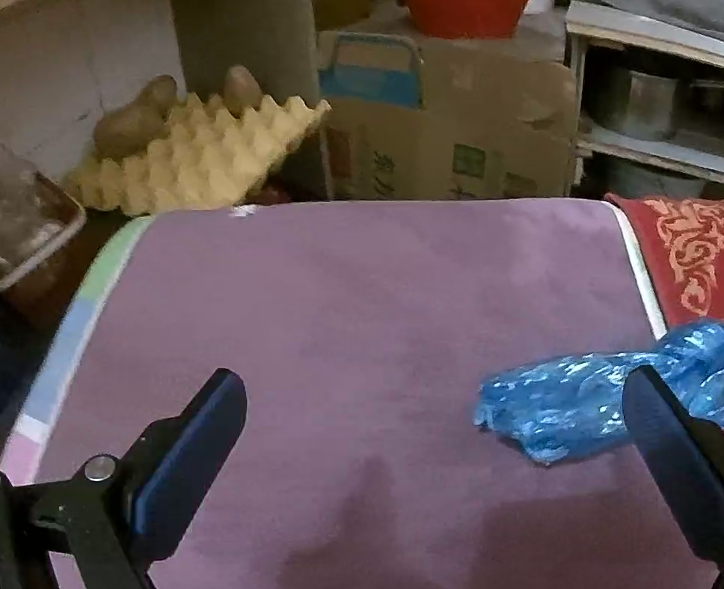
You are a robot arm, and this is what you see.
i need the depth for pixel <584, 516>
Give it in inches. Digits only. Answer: 6.2
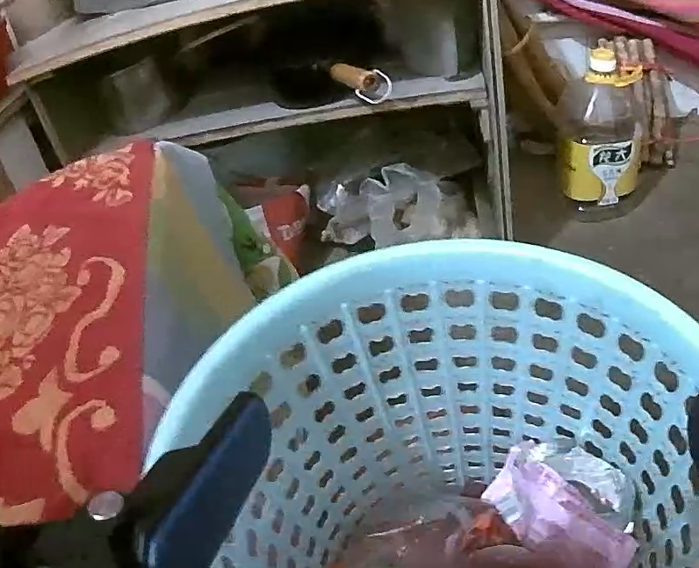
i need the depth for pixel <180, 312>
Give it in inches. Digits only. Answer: 14.4
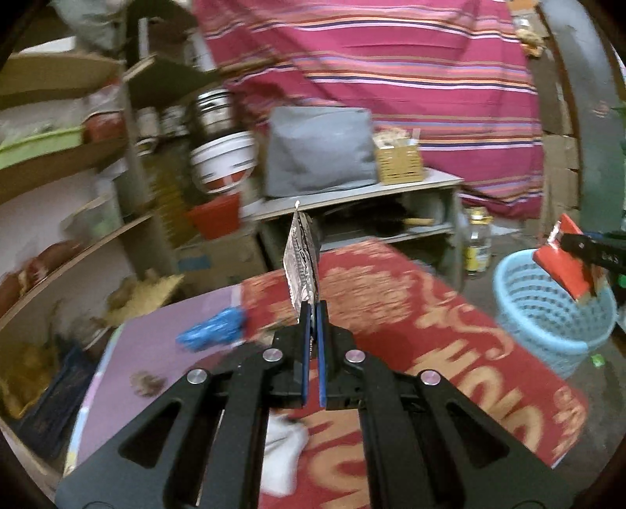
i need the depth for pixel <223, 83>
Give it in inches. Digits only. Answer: 39.6
